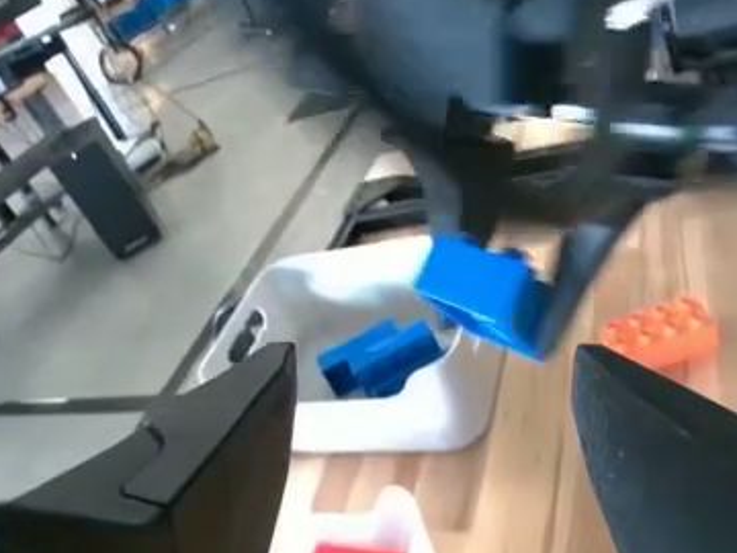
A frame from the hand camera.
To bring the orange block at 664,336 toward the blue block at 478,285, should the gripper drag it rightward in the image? no
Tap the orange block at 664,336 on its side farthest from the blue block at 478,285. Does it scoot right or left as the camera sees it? left
